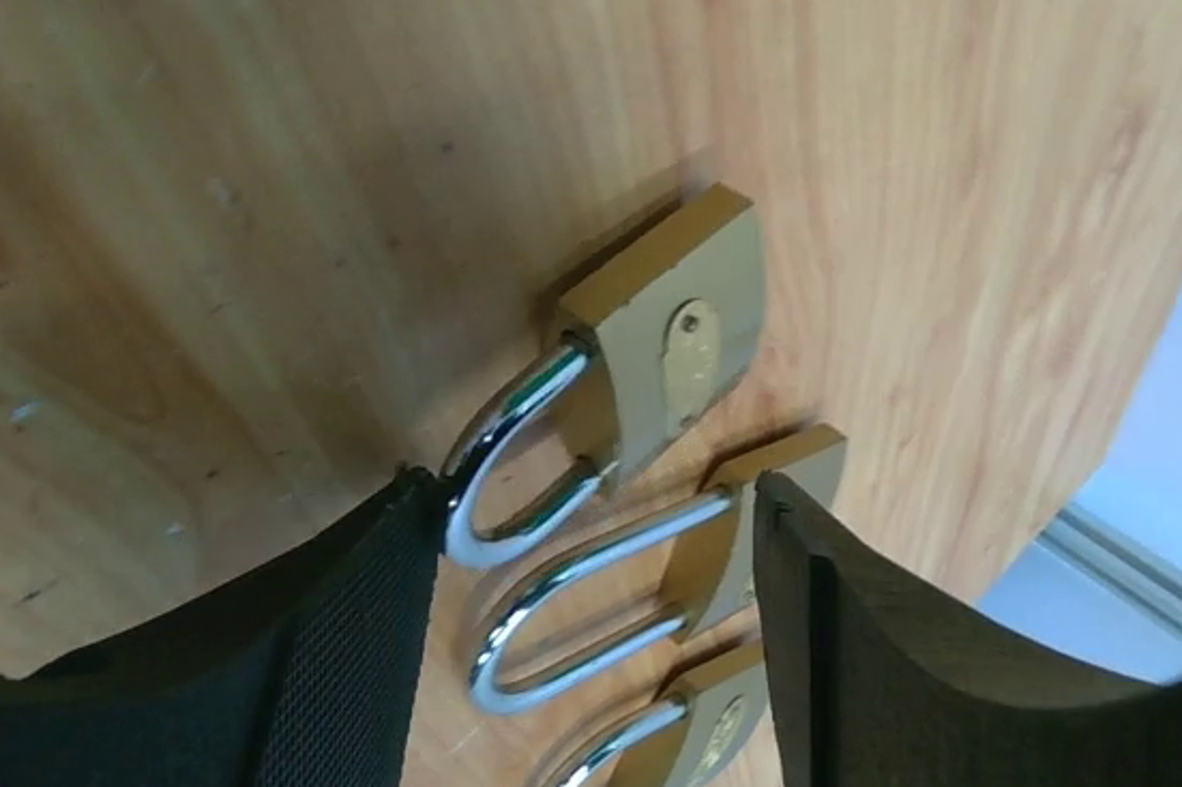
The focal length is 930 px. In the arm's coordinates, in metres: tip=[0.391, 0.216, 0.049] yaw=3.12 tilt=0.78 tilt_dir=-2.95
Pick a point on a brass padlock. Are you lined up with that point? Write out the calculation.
Brass padlock: at (659, 320)
Where the gripper would land if it went straight down: (506, 413)
Error right in the image ≈ 0.023 m
Error up in the image ≈ 0.017 m
Image right, in the arm's axes = (cos(yaw), sin(yaw)) = (cos(3.12), sin(3.12)) = (-1.000, 0.022)
Image up, in the arm's axes = (-sin(yaw), cos(yaw)) = (-0.022, -1.000)
Move = error right · image right + error up · image up = 0.023 · (-1.000, 0.022) + 0.017 · (-0.022, -1.000) = (-0.023, -0.016) m
New position = tip + move = (0.391, 0.216) + (-0.023, -0.016) = (0.368, 0.200) m
Length of the move = √((-0.023)² + (-0.016)²) = 0.028 m
Lined up (within 0.02 m)? 0.028 ≥ 0.02, so no
